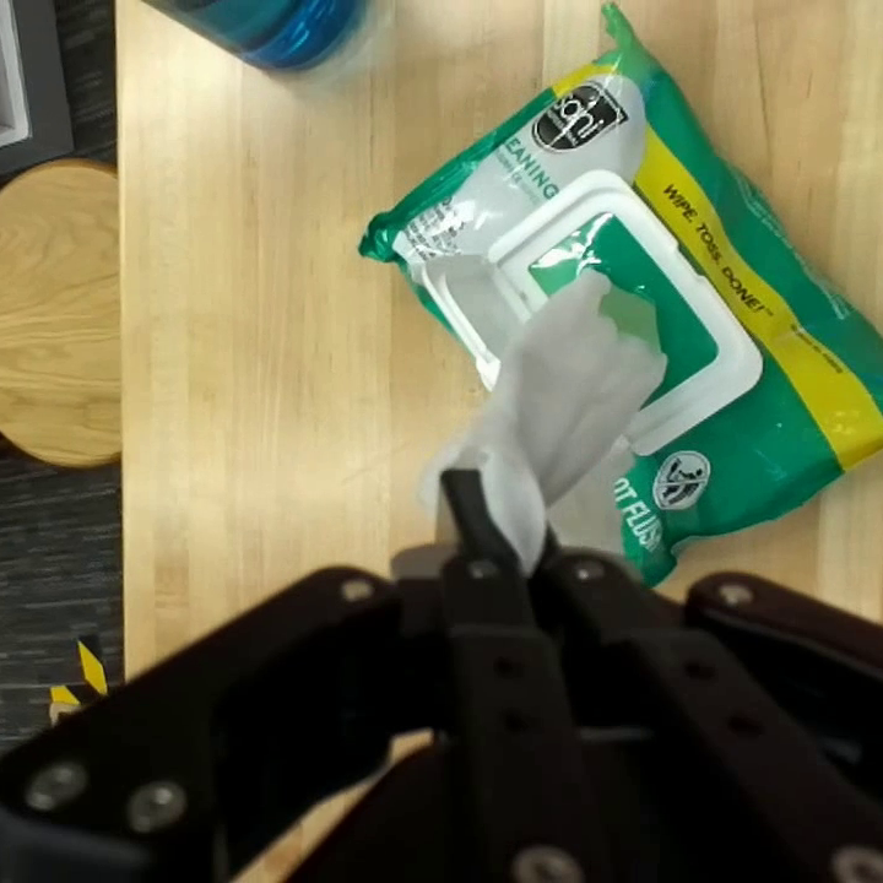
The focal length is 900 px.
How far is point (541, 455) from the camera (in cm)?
16.4
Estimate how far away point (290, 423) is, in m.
0.539
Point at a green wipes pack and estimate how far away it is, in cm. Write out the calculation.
Location: (596, 191)
Endpoints: (487, 136), (811, 494)
Size in the image = sqrt((811 - 487)**2 + (494 - 136)**2) = 483 px
Actual size ~ 21.4 cm
Distance = focal length * actual size / size in the image = 900 * 21.4 / 483 = 39.9 cm
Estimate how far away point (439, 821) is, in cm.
8.6
